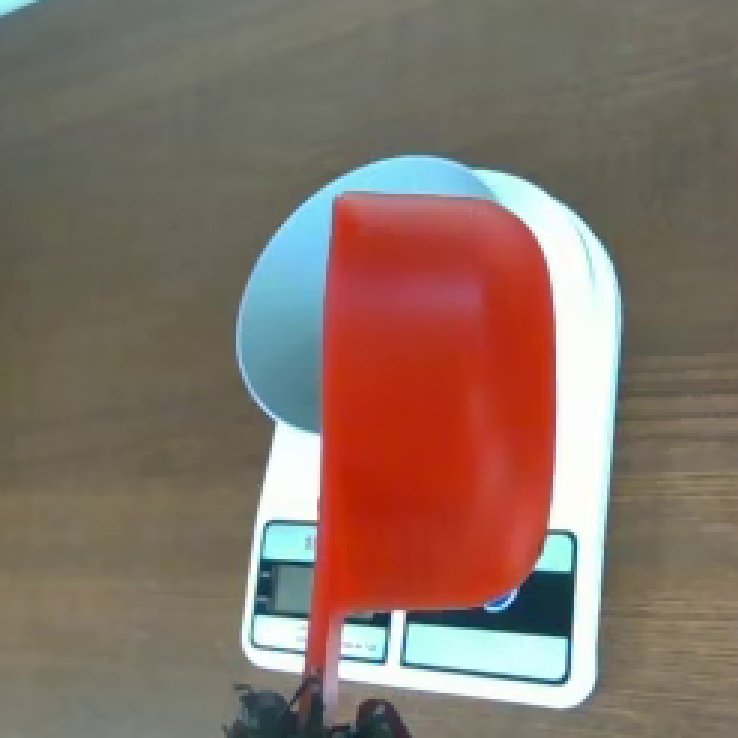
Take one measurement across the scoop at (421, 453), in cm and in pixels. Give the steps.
True size ~ 2.5 cm
Edges: (319, 448), (552, 460)
Apparent size = sqrt((552 - 319)**2 + (460 - 448)**2) = 233 px
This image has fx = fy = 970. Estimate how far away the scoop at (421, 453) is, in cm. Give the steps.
Distance = focal length * true size / apparent size = 970 * 2.5 / 233 = 10.4 cm
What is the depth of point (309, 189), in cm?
53.5
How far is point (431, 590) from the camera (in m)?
0.100
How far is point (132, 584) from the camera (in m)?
0.486
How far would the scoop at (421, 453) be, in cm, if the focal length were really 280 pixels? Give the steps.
Distance = focal length * true size / apparent size = 280 * 2.5 / 233 = 3.0 cm
